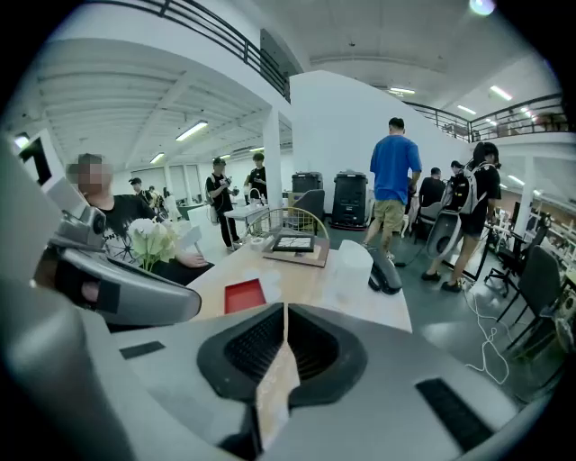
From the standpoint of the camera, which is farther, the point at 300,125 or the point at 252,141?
the point at 252,141

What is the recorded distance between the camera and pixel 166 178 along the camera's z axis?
377.8cm

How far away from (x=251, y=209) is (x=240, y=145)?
3484 mm

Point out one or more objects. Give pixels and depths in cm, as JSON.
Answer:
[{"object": "pale cup", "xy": [355, 257], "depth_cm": 30.5}]

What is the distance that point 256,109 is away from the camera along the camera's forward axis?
88.54 inches

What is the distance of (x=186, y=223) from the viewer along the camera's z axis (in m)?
1.578

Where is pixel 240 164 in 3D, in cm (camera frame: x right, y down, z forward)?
(-173.4, -256.5, 449.0)

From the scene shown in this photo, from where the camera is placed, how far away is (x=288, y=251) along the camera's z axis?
19.19 inches

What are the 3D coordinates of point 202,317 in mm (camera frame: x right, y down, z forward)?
(-213, 204, 272)

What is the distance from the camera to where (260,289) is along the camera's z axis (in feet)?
1.169

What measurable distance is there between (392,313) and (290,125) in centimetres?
396.9

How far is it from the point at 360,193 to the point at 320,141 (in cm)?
138.7

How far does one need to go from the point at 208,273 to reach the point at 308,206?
123.1 cm

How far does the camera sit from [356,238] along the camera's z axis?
2137mm

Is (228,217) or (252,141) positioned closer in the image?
(228,217)

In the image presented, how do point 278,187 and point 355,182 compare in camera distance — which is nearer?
point 355,182

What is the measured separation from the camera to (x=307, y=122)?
2.452 m

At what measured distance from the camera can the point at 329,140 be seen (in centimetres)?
241.3
